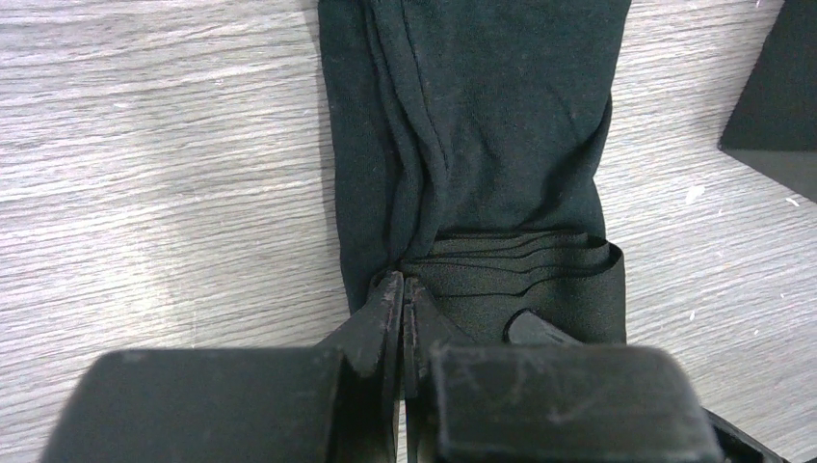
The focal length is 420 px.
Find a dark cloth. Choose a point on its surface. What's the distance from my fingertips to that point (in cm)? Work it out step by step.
Where the fingertips would meet: at (401, 284), depth: about 14.9 cm
Dark cloth: at (469, 81), depth: about 13.4 cm
Ahead = object depth - fingertip depth = 13.4 - 14.9 = -1.5 cm
Right of the fingertips: about 2.2 cm
Down from the fingertips: about -6.7 cm
Total distance = sqrt(ahead^2 + right^2 + down^2) = sqrt((-1.5)^2 + 2.2^2 + (-6.7)^2) = 7.2 cm
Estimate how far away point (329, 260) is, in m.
0.150
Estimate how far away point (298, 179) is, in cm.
14.0
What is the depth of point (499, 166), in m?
0.142
